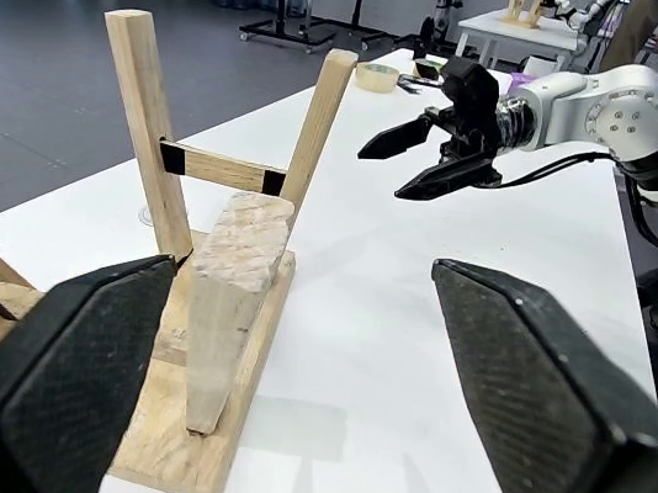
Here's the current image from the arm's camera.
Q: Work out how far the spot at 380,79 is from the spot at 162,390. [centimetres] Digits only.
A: 90.1
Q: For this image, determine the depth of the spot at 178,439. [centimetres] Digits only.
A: 24.5
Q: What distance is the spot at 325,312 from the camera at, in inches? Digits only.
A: 15.0
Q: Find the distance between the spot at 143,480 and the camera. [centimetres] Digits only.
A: 23.1
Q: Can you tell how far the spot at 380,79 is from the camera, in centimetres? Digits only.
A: 95.3
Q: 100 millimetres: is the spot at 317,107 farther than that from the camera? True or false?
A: true
